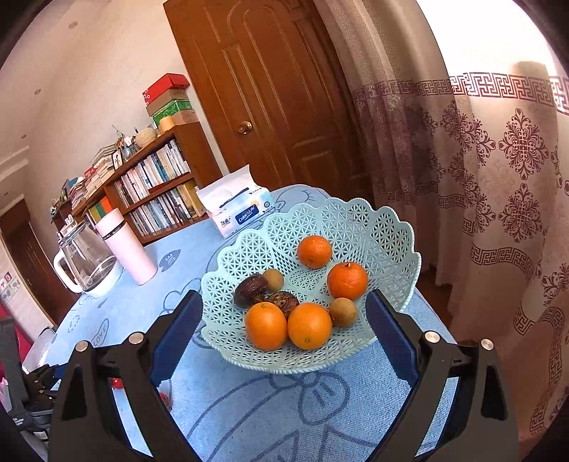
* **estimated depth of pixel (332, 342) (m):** 0.163
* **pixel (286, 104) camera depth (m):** 1.003
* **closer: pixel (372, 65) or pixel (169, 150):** pixel (372, 65)
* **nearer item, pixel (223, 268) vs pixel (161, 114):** pixel (223, 268)
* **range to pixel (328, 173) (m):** 1.167
